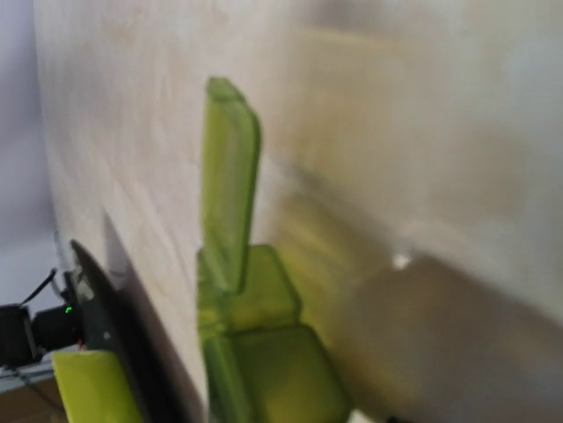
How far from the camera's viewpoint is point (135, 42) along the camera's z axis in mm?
194

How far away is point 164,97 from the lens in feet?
0.571

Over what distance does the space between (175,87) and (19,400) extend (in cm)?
175.4

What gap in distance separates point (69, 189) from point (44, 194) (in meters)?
0.304

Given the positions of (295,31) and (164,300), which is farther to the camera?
(164,300)

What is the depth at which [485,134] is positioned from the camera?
0.064 metres

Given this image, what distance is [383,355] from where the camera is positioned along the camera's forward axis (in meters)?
0.094

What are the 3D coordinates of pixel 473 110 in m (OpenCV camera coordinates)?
(0.030, -0.016, 0.065)

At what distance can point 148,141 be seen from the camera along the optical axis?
0.200m

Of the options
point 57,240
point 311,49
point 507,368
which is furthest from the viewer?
point 57,240

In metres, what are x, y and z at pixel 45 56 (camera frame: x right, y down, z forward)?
(-0.292, -0.195, 0.511)

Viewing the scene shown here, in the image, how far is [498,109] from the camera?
2.43 inches

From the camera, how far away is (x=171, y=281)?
0.210 m

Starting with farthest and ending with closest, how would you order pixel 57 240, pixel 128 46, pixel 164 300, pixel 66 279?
1. pixel 57 240
2. pixel 66 279
3. pixel 164 300
4. pixel 128 46

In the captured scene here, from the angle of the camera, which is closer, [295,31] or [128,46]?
[295,31]

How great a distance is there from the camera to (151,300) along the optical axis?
0.820 feet

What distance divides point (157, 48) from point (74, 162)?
289mm

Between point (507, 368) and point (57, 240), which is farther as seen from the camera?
point (57, 240)

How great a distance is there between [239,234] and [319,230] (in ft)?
0.086

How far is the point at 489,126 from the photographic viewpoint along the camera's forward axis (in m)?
0.063

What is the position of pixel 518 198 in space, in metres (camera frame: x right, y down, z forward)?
(0.036, -0.002, 0.062)

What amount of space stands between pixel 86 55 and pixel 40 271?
65.3cm

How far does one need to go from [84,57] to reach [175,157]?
179 millimetres
